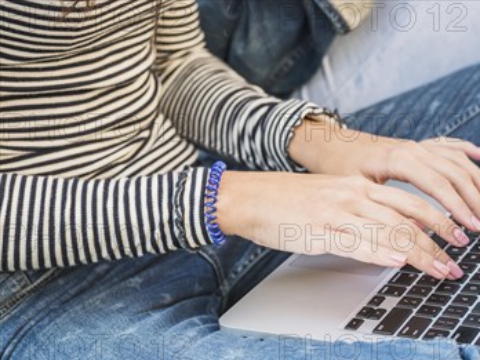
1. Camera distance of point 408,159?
around 1.24 metres
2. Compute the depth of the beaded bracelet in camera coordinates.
around 1.16 metres
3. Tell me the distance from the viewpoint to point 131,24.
around 1.26 metres
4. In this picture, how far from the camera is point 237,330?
around 1.19 metres
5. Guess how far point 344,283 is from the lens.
around 1.24 metres
